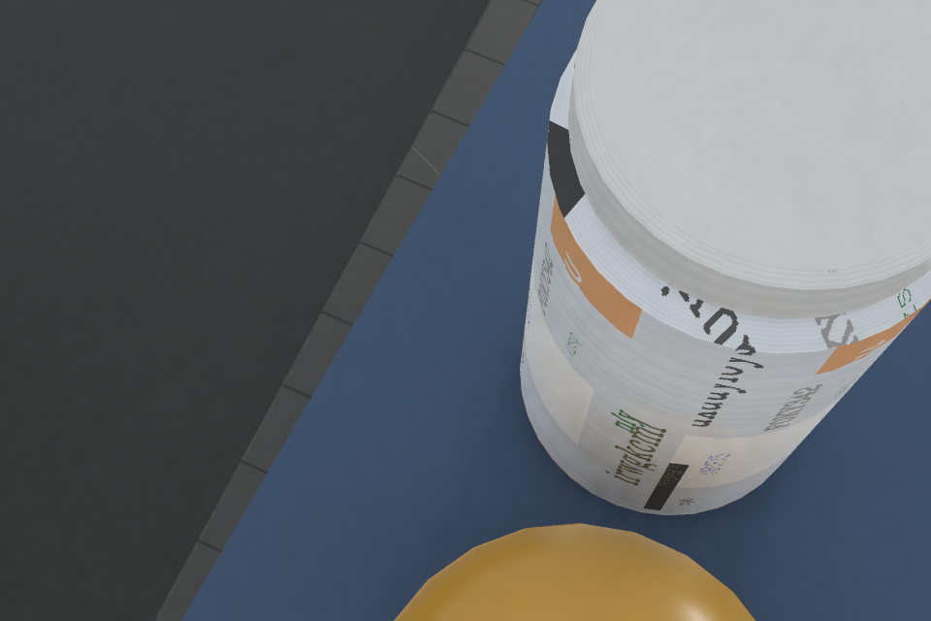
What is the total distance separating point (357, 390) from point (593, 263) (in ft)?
0.415

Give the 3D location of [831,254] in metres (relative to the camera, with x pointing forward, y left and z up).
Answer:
(0.172, -0.049, 0.007)

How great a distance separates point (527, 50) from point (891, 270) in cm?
18.6

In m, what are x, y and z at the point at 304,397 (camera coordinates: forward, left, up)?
(0.661, 0.082, -0.044)

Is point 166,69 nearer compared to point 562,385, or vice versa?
point 562,385

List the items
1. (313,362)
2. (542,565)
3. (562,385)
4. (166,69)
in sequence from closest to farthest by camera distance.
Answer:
(542,565), (562,385), (313,362), (166,69)

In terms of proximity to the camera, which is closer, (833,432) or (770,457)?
(770,457)

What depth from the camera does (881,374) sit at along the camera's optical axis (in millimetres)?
310

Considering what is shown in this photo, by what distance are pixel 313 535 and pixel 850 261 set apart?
16.2 cm

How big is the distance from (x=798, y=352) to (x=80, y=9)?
56.05 inches

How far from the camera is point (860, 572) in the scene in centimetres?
29.3

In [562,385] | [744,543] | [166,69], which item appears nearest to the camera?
[562,385]

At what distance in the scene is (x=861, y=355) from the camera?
0.200 meters

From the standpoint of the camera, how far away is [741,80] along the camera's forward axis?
0.182 metres

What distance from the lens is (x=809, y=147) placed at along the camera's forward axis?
0.178 metres

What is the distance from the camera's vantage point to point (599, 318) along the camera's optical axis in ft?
0.678

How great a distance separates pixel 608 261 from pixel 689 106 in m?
0.026

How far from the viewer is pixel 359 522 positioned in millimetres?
297

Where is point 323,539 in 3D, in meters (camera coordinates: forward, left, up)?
(0.296, 0.033, -0.052)

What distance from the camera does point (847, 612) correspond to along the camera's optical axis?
29.0 cm

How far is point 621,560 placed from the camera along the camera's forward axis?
0.752ft

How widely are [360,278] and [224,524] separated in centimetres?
14.6
